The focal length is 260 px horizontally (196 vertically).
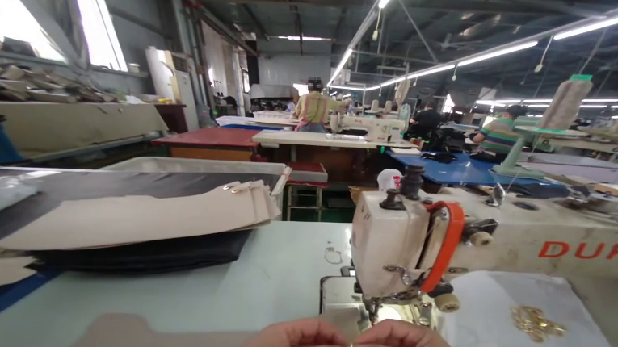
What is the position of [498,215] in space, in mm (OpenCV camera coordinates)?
(153, 43, 183)

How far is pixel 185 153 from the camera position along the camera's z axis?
189.3cm

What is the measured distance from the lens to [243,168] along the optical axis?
172.7 centimetres

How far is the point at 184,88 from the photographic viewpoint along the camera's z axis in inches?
247.47

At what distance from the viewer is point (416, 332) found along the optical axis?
0.646 feet

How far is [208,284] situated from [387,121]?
2.00 metres

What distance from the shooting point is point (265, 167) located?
170.2 cm

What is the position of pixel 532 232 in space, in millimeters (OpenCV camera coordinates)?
(180, 61, 175)

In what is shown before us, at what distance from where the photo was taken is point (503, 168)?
129.2cm

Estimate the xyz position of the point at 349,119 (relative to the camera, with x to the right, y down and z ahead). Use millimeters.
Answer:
(327, -545, 2122)

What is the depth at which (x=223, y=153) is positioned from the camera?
1894 millimetres

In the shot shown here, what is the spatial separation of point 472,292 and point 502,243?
22.3 cm

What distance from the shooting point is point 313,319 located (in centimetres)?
21.8

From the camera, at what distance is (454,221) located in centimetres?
14.5
